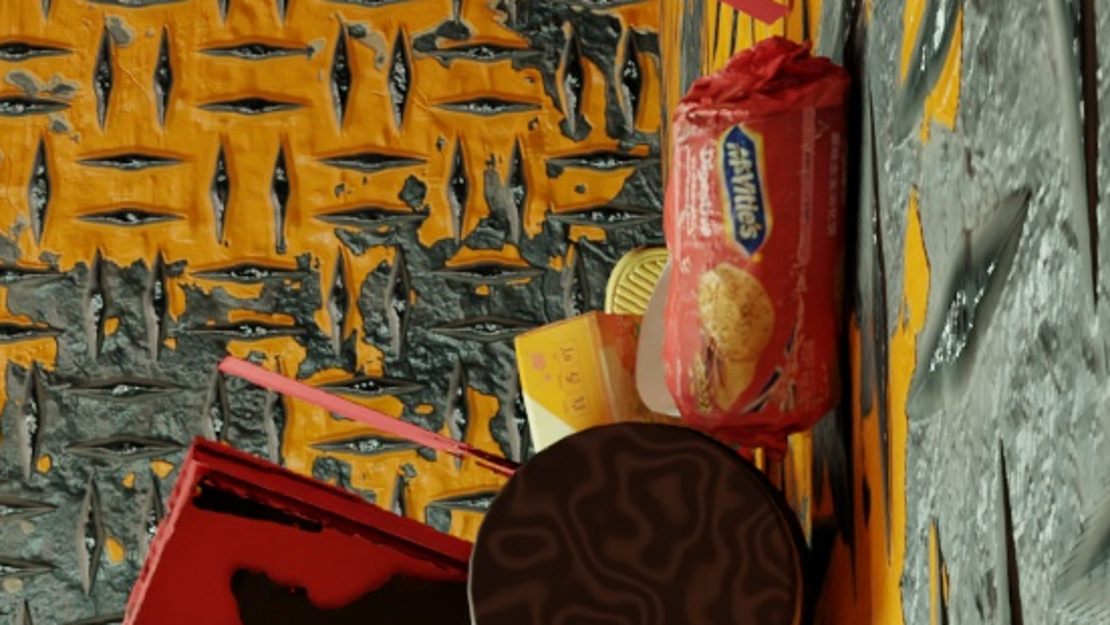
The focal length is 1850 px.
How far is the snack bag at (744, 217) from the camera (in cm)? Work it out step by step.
Edge pixels: (768, 39), (750, 449)
Actual span ≈ 17.7 cm
Span in pixels = √((768 - 750)² + (449 - 39)²) = 410 px
Depth = focal length × actual span / span in pixels = 1850 × 17.7 / 410 = 79.9 cm
